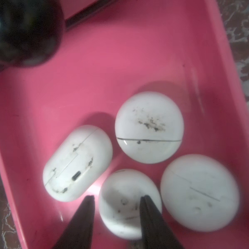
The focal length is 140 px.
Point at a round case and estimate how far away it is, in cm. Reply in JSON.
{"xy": [122, 215], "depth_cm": 10.0}
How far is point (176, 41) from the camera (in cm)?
10.9
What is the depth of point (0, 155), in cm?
11.0
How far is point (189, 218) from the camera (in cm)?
9.6
